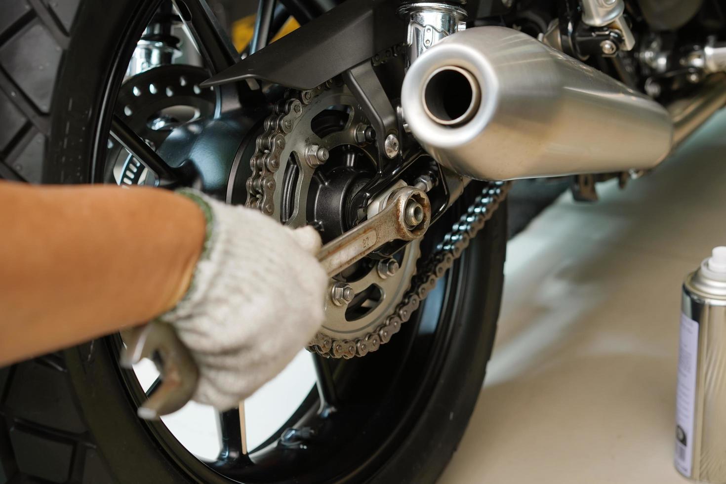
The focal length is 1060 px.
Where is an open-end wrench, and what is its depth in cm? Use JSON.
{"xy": [332, 258], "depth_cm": 87.1}
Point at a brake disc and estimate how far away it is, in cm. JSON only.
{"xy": [157, 110], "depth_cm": 114.5}
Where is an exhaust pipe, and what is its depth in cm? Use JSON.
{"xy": [528, 111], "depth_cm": 87.5}
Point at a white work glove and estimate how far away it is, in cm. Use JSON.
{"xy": [250, 301], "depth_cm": 72.9}
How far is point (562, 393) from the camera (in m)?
1.304
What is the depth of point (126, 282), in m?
0.683
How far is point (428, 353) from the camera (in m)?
1.185
